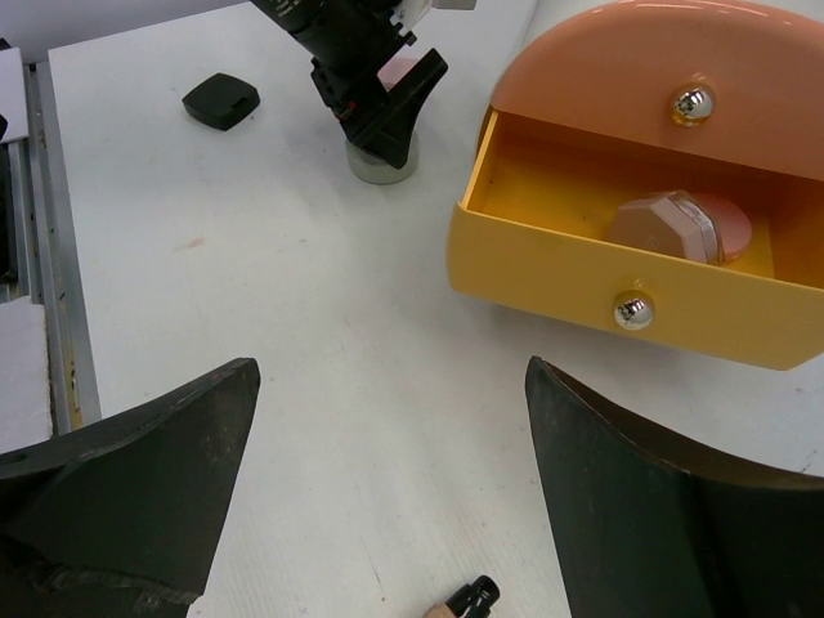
1. Operator question: is the pink-beige faceted compact near [683, 225] to the gripper's left in this view? Answer in JSON.
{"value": false}
2. What's the along-axis gap between the gripper tips and the pink-beige faceted compact near [683, 225], in cm? Answer in JSON.
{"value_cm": 14.0}
